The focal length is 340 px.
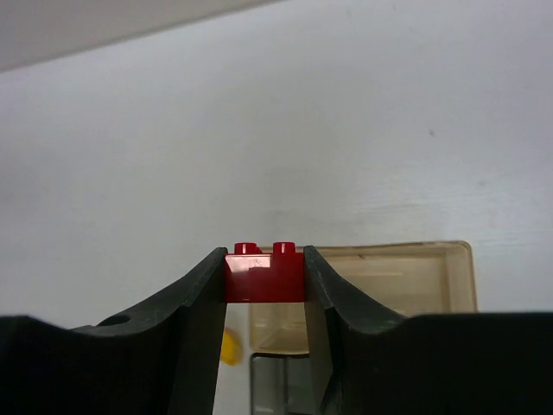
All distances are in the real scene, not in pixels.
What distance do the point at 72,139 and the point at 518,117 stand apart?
483 mm

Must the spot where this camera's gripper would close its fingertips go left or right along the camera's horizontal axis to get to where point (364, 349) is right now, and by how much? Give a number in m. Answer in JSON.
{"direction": "right", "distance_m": 0.017}

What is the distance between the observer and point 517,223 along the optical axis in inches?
10.72

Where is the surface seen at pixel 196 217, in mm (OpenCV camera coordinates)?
(-86, 8, 360)

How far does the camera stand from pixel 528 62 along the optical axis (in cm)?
28.3

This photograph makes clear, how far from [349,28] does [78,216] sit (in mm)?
370

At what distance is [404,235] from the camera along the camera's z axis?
29.6 centimetres

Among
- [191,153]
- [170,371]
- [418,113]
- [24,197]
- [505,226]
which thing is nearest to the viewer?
[170,371]

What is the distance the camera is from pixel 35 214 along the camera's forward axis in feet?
1.41

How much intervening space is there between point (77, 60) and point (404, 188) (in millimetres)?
435

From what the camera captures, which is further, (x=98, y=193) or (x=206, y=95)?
(x=98, y=193)

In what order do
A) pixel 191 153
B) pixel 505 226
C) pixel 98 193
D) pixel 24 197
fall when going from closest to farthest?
1. pixel 505 226
2. pixel 191 153
3. pixel 98 193
4. pixel 24 197

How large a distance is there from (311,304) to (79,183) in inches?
15.93

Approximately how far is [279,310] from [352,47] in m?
0.26

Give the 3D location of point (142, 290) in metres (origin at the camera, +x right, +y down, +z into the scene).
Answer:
(-0.148, 0.087, 0.369)

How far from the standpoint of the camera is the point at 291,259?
134 millimetres

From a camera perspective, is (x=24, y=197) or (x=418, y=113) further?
(x=24, y=197)

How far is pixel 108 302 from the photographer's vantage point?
380 mm

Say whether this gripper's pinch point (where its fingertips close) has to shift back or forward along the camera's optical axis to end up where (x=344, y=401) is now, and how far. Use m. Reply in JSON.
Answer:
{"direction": "back", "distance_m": 0.081}

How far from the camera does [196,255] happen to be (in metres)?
0.35

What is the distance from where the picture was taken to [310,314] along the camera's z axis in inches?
4.31

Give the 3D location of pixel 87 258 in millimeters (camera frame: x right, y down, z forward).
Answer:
(-223, 57, 397)

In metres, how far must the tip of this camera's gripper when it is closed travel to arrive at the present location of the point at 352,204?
0.18

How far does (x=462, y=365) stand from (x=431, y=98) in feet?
1.05

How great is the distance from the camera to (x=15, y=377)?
3.2cm

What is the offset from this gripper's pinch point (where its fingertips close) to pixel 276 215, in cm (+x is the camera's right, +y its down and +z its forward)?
(0.4, -1.4, 18.5)

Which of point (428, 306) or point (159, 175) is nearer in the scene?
point (428, 306)
